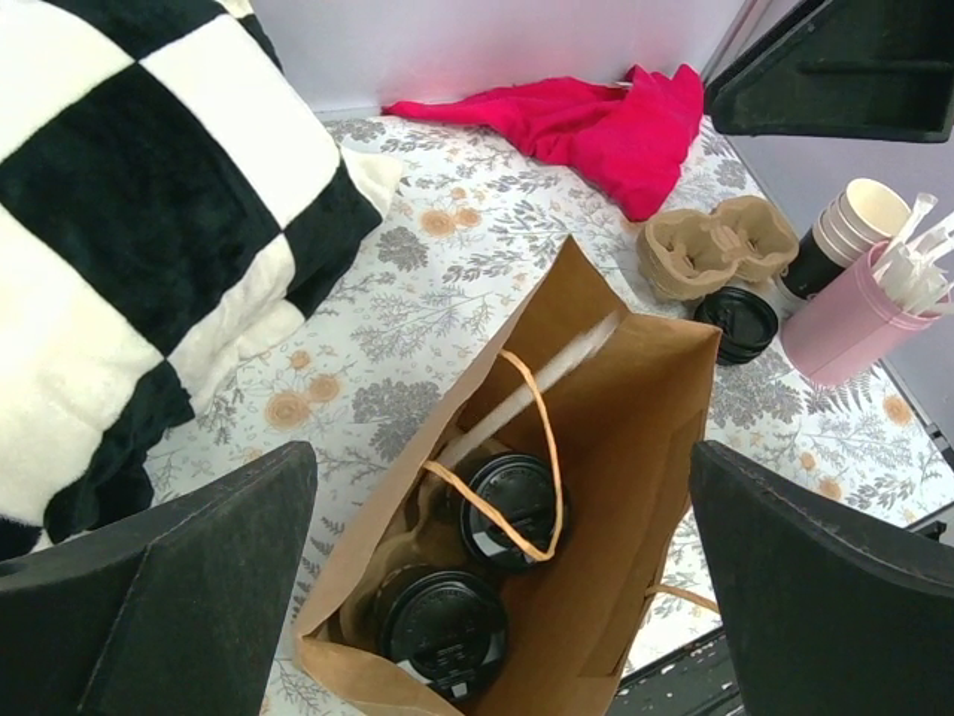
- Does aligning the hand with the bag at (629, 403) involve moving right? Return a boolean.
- true
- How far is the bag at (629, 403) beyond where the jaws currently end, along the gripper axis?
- 188 millimeters forward.
